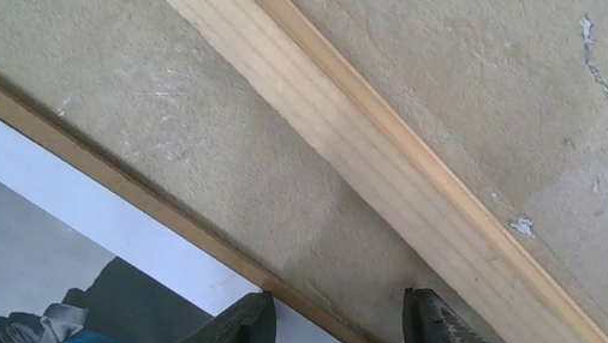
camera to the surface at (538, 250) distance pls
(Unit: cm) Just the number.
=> 14.1
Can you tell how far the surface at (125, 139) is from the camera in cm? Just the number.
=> 15.0
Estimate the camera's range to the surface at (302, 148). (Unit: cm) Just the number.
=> 14.4
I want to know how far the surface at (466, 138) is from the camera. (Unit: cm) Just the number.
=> 13.8
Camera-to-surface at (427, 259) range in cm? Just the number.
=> 13.8
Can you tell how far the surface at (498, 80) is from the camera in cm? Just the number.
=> 13.4
